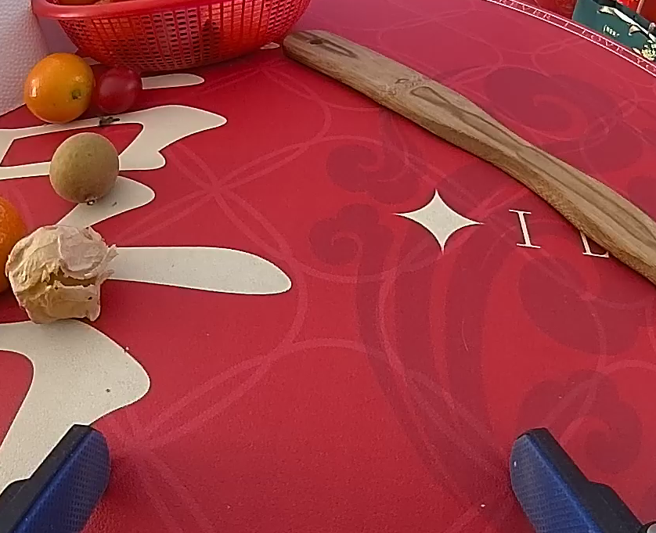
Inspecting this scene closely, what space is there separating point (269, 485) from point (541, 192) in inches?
5.48

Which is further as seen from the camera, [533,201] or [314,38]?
[314,38]

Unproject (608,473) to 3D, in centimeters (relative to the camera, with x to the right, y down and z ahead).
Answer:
(7.6, 5.4, 10.5)

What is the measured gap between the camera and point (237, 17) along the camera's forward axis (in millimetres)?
195

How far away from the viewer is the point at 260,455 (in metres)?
0.11

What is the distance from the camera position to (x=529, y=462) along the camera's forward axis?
9.6cm

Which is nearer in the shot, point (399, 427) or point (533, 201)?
point (399, 427)

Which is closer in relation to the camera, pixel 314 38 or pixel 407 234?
pixel 407 234

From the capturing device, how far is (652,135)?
215mm

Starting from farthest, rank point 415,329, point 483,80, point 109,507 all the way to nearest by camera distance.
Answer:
point 483,80
point 415,329
point 109,507

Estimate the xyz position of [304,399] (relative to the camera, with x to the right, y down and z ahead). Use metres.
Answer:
(-0.006, 0.034, 0.119)

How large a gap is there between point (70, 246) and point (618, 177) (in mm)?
214

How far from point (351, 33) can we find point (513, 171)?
139 mm

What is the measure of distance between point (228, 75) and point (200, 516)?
0.20 m

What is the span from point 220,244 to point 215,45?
0.12 meters

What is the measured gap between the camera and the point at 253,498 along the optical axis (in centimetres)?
10.2

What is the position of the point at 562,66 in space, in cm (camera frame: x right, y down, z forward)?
(14.4, -12.4, 25.3)

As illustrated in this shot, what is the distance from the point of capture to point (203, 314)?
0.13 m

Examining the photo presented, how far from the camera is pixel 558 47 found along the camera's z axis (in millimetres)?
275

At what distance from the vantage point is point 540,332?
0.439ft

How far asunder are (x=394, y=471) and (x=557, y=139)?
167mm

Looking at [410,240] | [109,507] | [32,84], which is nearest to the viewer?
[109,507]

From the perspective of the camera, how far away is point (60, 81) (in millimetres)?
176
